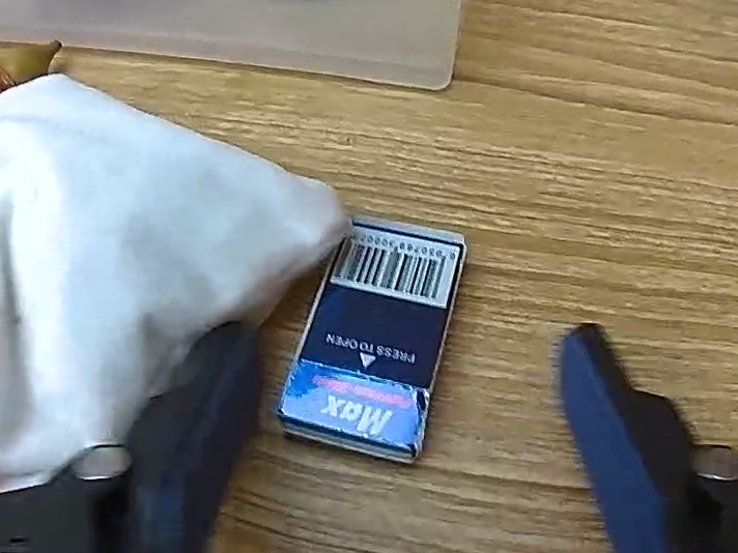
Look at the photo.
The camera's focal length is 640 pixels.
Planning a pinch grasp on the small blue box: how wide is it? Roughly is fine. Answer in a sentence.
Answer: The estimated width of the small blue box is 3 cm.
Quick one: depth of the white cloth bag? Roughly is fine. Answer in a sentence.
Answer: From the lens, the white cloth bag is about 10 cm away.
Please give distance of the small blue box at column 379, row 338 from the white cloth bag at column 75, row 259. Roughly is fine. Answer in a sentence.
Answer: The distance of the small blue box from the white cloth bag is about 6 cm.
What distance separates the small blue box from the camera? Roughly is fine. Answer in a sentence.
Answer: The camera sees the small blue box at a depth of 12 cm.
